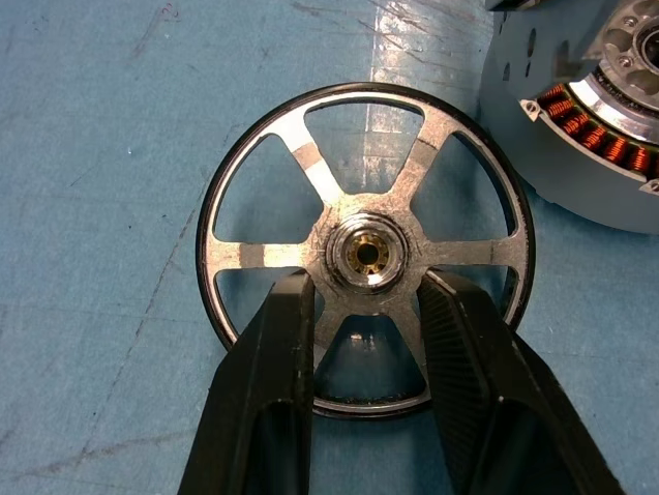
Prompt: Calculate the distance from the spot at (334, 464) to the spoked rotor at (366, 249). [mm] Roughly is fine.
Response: Approximately 59 millimetres.

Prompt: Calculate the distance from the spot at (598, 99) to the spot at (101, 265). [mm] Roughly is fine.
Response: Approximately 152 millimetres.

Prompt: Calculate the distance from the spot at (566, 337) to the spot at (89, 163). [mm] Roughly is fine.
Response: Approximately 164 millimetres.

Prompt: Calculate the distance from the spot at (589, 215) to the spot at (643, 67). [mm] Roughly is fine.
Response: Approximately 40 millimetres.

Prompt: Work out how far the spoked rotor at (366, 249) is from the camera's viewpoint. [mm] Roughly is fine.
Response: Approximately 96 millimetres.

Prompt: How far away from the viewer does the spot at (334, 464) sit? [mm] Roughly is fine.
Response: Approximately 107 millimetres.

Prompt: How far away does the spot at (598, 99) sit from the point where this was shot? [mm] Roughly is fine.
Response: Approximately 104 millimetres.

